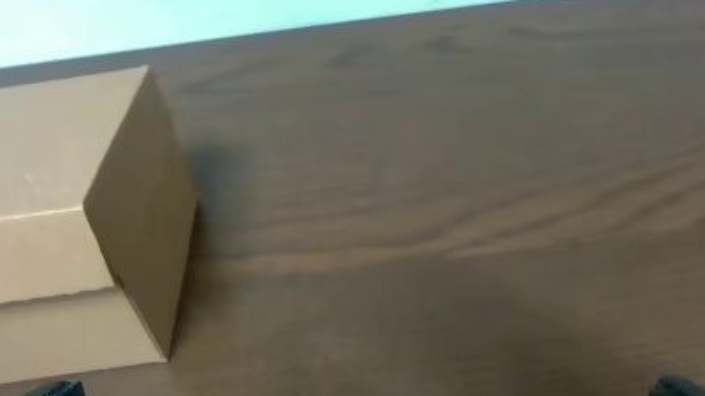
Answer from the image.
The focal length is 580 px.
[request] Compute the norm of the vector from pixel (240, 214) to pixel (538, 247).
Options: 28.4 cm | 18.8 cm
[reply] 18.8 cm
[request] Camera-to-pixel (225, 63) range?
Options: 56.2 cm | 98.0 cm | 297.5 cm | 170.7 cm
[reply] 56.2 cm
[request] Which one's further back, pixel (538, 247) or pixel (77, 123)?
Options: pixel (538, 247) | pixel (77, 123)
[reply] pixel (538, 247)
